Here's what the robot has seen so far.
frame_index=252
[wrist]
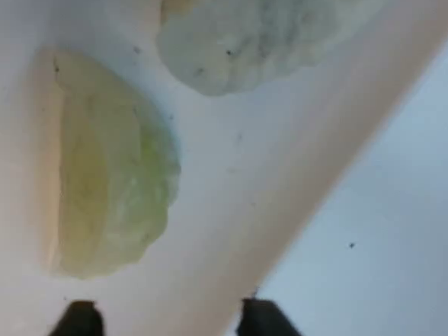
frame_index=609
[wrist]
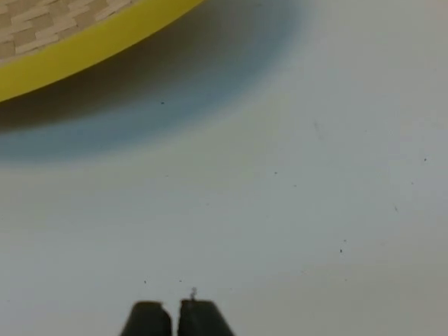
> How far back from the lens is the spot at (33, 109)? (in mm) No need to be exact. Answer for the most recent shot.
Somewhere near 408 mm.
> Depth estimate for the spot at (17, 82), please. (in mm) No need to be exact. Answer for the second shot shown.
The camera is 322 mm from the spot at (17, 82).
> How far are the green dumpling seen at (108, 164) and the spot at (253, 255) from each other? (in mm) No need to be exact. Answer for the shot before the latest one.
I'd say 55 mm.
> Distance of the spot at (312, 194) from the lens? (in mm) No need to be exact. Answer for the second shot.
Maybe 329 mm.
